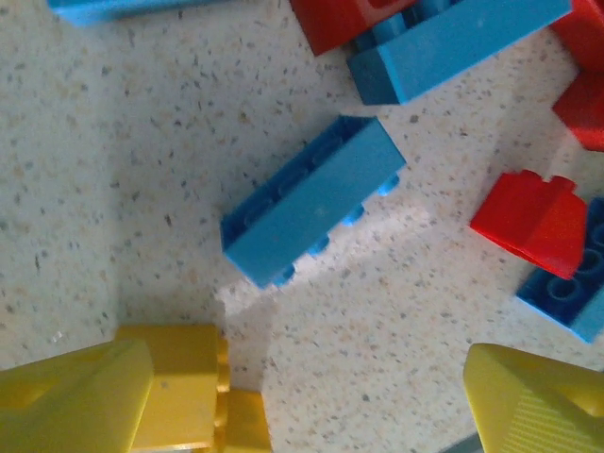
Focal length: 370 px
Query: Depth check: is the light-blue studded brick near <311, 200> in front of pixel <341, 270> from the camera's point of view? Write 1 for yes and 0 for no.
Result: 1
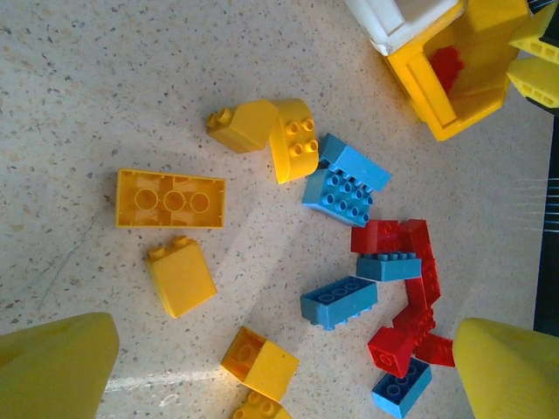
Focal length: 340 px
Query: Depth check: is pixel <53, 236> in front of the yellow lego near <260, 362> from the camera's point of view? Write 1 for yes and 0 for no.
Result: 1
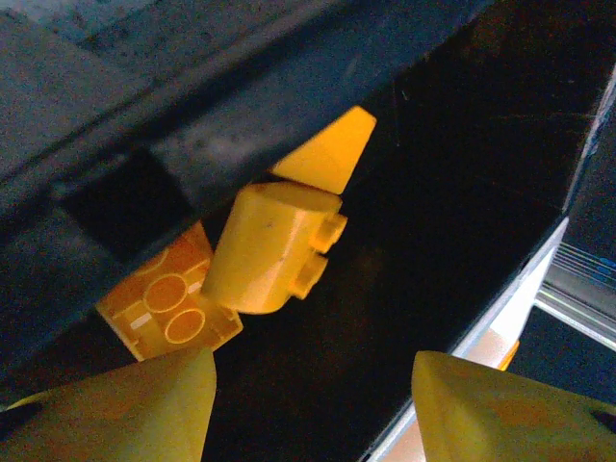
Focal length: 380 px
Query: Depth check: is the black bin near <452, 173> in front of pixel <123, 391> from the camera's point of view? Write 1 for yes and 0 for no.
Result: 0
